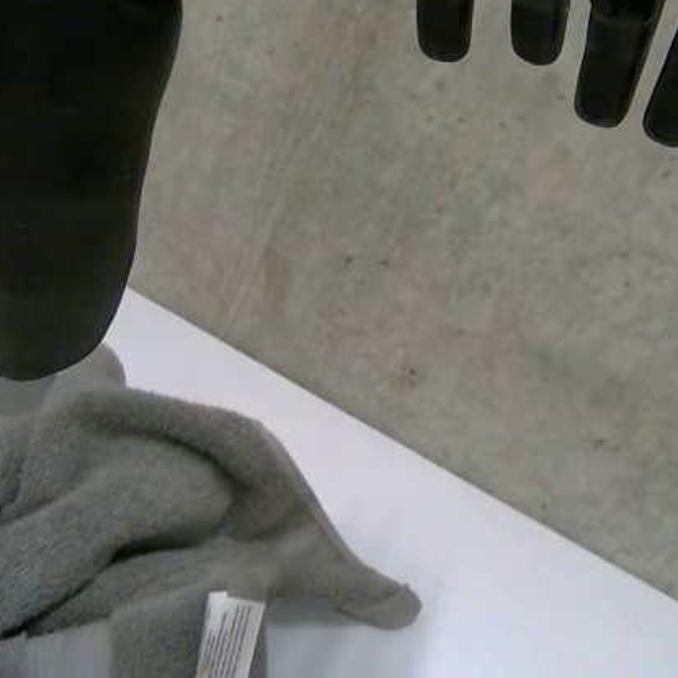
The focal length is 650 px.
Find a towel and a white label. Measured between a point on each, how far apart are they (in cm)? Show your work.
Towel: at (77, 507), depth: about 32.6 cm
White label: at (232, 620), depth: about 29.8 cm
Gap in the image plane: about 9.7 cm
Depth gap = 32.6 - 29.8 = 2.8 cm
Total distance = sqrt(gap in the image plane^2 + depth gap^2) = sqrt(9.7^2 + 2.8^2) = 10.1 cm
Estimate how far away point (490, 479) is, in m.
0.68
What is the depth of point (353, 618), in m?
0.44
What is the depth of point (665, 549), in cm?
64.4
